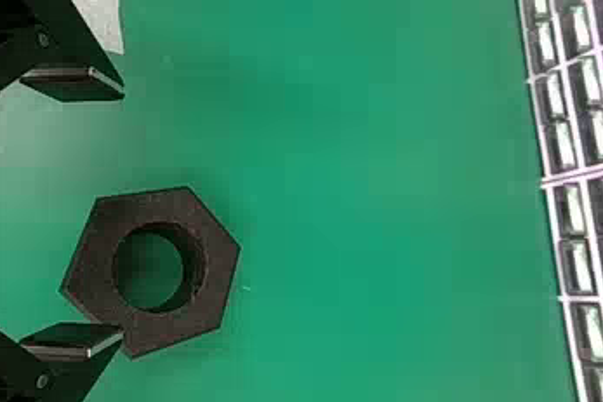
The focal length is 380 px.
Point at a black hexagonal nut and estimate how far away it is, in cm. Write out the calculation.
Location: (165, 213)
Edge pixels: (94, 209), (215, 330)
Apparent size = √((215 - 94)² + (330 - 209)²) = 171 px
Actual size ≈ 9.2 cm
Depth = focal length · actual size / apparent size = 380 · 9.2 / 171 = 20.4 cm
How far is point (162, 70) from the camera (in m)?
0.276
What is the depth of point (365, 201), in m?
0.358
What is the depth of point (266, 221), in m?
0.299
